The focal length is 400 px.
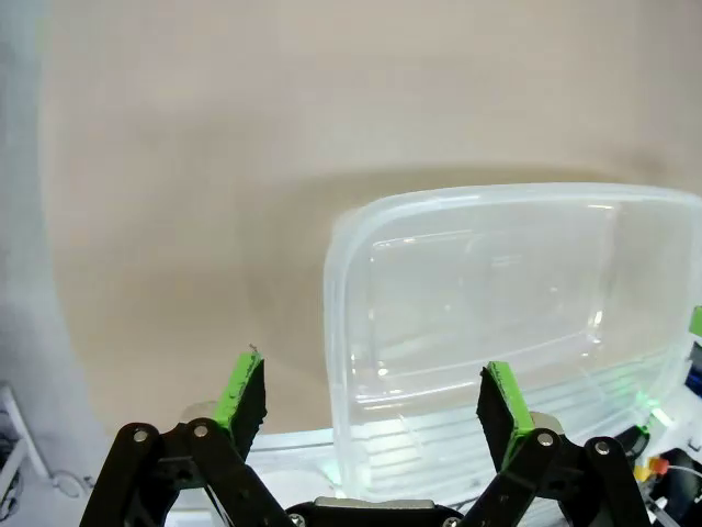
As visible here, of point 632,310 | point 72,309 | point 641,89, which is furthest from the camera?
point 632,310

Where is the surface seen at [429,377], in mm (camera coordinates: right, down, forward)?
(66, 91, 324)

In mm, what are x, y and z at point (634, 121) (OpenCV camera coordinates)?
(277, -144, 299)

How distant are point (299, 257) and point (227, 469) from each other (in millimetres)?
194

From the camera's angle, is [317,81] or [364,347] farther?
[364,347]

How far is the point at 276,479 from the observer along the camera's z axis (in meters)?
0.479

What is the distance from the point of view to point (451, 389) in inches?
13.15

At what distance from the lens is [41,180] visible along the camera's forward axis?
210 millimetres

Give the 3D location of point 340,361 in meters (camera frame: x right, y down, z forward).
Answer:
(-0.008, 0.070, 0.298)

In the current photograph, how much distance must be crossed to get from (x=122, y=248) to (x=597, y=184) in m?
0.389

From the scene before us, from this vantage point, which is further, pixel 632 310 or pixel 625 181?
pixel 632 310

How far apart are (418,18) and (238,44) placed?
12.3cm

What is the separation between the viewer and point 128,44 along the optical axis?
0.199 meters

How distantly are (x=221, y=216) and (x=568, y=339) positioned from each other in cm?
33.6

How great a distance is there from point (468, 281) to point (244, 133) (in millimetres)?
199

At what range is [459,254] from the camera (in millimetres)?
295

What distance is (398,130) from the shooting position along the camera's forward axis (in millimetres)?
257

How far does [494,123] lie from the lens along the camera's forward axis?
0.270m

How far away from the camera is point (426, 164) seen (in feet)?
0.879

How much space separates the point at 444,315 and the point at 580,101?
220 millimetres

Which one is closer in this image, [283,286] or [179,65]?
[179,65]

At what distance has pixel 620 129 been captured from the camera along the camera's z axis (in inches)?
11.69

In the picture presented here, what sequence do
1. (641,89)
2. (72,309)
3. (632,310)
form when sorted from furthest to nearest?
(632,310) > (641,89) > (72,309)
